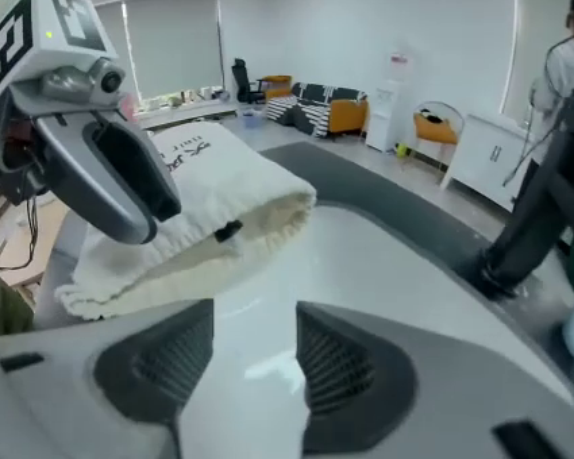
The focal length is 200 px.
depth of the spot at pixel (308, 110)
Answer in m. 2.548 meters.
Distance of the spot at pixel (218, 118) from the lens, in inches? 133.6 inches.
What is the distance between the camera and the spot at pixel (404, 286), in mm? 184 millimeters.
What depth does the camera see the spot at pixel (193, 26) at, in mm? 2346 millimeters.
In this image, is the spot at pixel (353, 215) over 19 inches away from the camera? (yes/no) No.
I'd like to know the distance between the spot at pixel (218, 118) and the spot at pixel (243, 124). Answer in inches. 34.1 inches.
